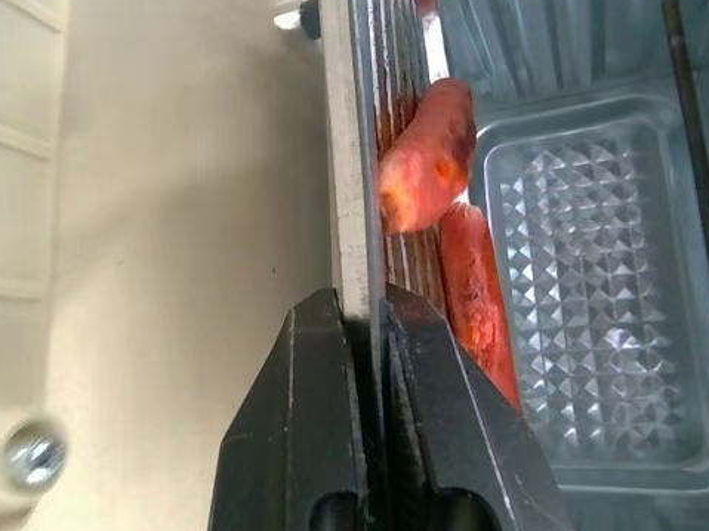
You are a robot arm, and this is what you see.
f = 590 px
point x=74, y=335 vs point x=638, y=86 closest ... point x=74, y=335
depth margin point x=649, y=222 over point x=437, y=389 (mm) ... 285
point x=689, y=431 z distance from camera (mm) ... 331
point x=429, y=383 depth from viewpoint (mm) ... 66
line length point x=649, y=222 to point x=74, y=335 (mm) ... 320
